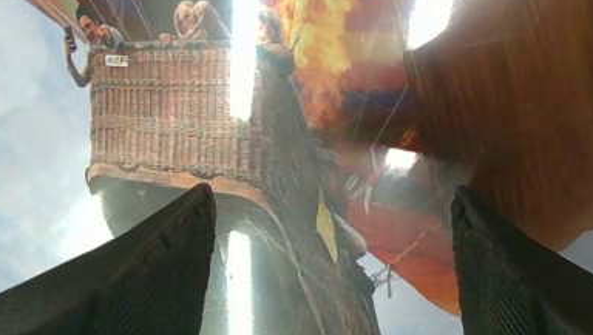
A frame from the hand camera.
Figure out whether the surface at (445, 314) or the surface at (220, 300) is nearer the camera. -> the surface at (445, 314)
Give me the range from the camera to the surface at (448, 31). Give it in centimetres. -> 13.4 cm
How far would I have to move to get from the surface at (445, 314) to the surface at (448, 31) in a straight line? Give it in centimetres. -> 7.2 cm
